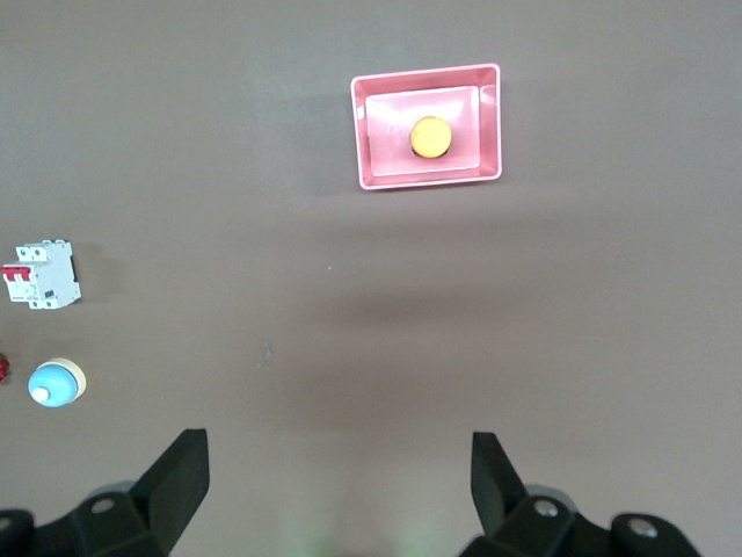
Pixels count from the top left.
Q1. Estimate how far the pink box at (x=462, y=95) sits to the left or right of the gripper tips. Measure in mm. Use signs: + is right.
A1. +112

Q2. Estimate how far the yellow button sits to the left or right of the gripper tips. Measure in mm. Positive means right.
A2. +69

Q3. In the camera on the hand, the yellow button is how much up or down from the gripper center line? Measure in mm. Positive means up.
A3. +169

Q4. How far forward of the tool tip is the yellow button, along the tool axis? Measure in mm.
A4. 289

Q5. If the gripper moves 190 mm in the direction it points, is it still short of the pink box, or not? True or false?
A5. true

